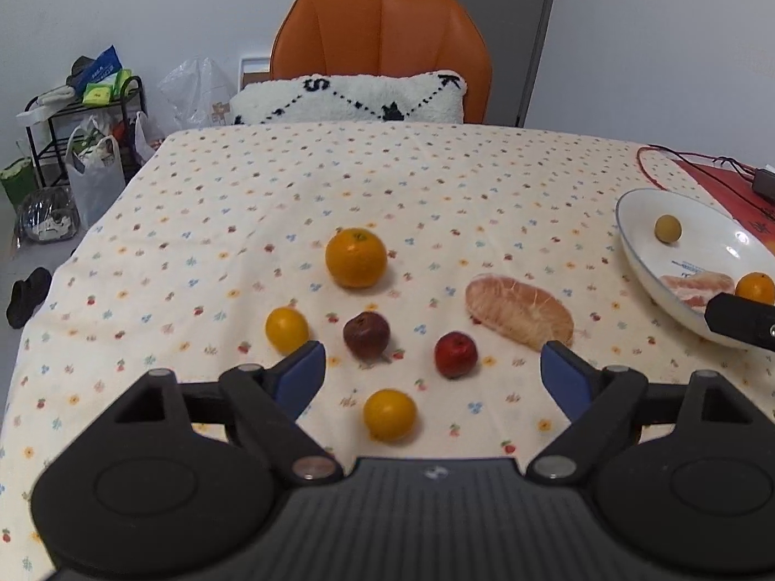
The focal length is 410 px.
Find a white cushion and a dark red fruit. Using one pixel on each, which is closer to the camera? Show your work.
White cushion: pixel (352, 99), depth ≈ 73.2 cm
Dark red fruit: pixel (367, 334), depth ≈ 21.1 cm
Comparison: 21.1 < 73.2
Closer: dark red fruit
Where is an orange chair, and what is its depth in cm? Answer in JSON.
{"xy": [381, 41], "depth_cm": 83.2}
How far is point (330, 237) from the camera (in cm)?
30.0
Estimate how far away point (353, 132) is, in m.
0.458
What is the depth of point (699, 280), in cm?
28.5
